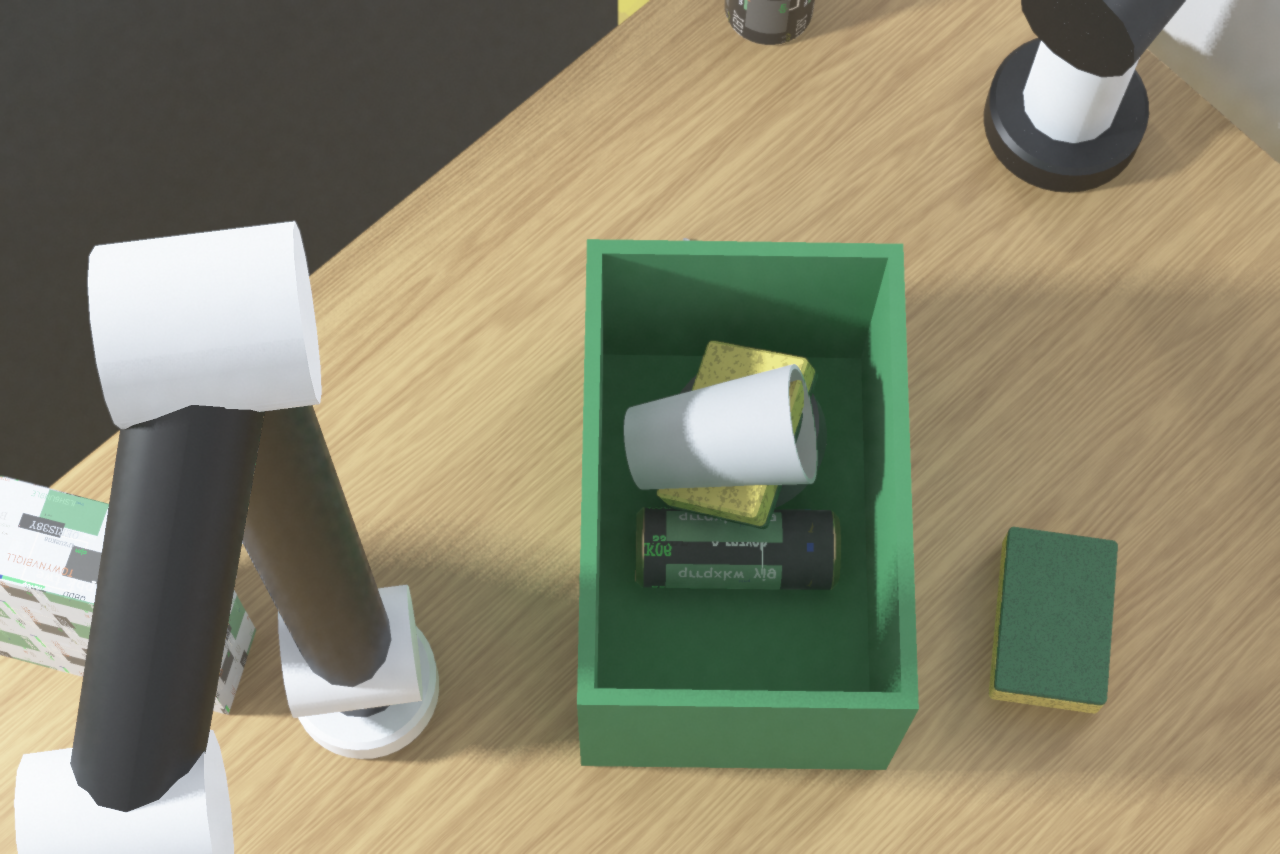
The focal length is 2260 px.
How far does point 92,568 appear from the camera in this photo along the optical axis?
129.2cm

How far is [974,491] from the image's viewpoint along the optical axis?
1552 mm

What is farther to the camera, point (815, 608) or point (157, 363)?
point (815, 608)

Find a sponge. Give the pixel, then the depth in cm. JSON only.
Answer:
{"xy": [1054, 620], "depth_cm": 149.1}

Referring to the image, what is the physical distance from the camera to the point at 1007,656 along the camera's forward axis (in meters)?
1.482

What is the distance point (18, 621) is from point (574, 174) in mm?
514

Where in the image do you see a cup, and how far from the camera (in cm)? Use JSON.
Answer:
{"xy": [723, 436], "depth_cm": 141.1}

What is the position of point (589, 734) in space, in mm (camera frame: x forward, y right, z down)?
(1396, -31, 190)

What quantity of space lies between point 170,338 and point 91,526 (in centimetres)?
46.1

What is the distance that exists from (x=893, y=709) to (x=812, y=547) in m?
0.179

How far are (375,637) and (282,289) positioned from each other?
0.481 m

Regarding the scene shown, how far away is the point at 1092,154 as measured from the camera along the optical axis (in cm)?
160.5

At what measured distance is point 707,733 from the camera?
1390mm

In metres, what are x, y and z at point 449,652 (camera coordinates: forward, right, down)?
(1.508, -0.127, 0.150)

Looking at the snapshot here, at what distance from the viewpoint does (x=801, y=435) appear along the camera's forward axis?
1.466m

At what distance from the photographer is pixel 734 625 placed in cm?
151.4

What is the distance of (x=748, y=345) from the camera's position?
1.563 m

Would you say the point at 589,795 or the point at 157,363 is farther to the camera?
the point at 589,795

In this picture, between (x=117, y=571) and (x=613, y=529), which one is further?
(x=613, y=529)
